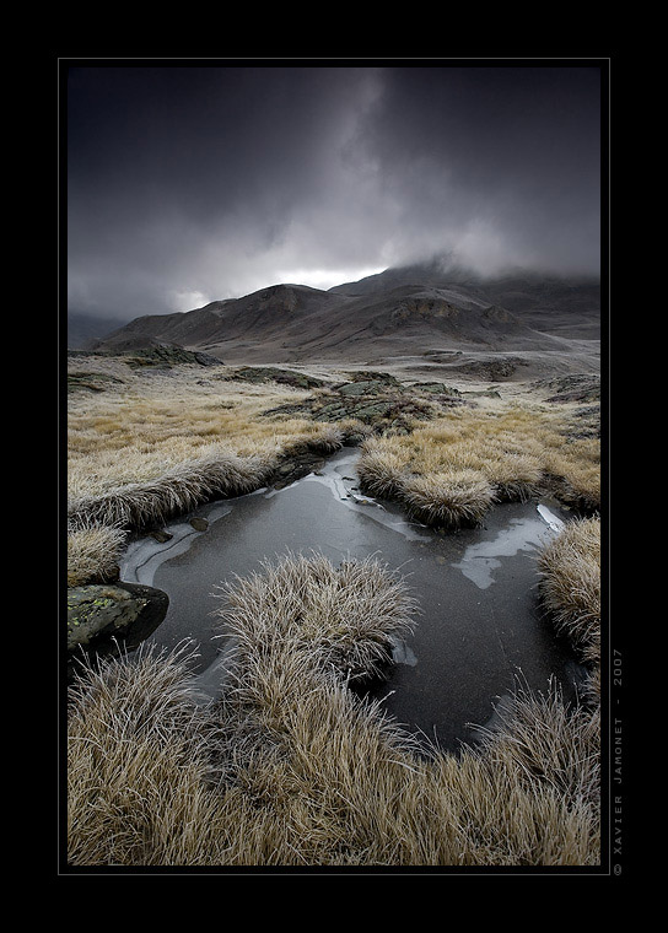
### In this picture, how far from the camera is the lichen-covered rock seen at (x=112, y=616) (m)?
1.61 m, roughly.

